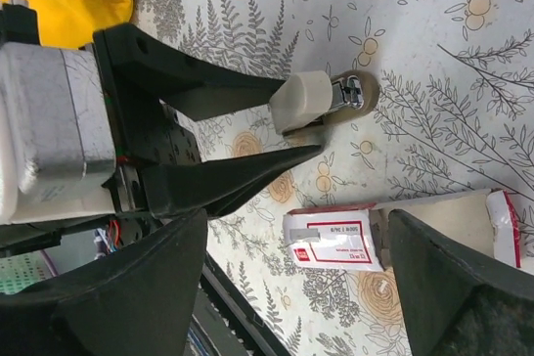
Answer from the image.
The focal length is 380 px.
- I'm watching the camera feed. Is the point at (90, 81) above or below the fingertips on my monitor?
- The point at (90, 81) appears above the fingertips in the picture.
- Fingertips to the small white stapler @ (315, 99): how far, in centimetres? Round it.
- Estimated at 8 cm.
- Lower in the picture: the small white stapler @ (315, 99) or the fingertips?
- The fingertips are lower in the picture.
